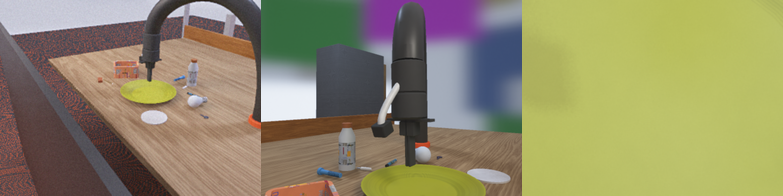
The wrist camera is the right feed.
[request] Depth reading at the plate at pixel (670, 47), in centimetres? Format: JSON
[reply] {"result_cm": 13.3}
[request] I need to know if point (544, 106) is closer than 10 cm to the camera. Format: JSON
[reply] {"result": false}
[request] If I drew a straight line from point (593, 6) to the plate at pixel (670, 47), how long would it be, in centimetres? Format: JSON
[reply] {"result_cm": 2.8}
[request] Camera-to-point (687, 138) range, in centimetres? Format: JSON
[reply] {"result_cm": 14.7}
